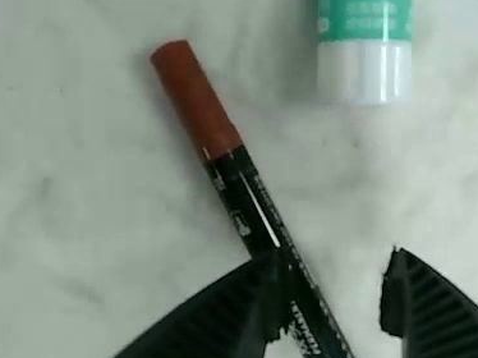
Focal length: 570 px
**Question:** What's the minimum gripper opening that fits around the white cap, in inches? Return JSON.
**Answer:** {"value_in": 0.5}

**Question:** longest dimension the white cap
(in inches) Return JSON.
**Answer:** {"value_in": 0.8}

